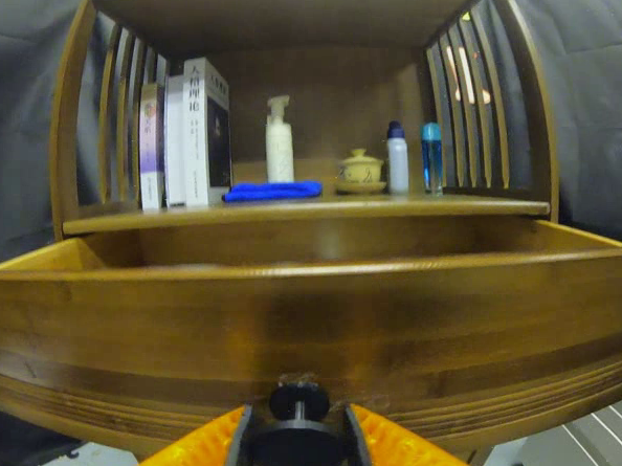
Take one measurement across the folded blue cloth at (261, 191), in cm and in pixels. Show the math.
Actual size ≈ 14.1 cm
Opposite edges: (226, 193), (321, 189)
Apparent size = √((321 - 226)² + (193 - 189)²) = 95 px
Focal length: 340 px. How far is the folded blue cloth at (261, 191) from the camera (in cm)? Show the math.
Distance from the camera = focal length · actual size / apparent size = 340 · 14.1 / 95 = 50.5 cm
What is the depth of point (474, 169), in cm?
46.4
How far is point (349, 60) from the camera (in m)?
0.56
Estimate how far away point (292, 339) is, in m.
0.14
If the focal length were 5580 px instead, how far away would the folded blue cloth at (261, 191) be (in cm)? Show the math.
Distance from the camera = focal length · actual size / apparent size = 5580 · 14.1 / 95 = 828.2 cm
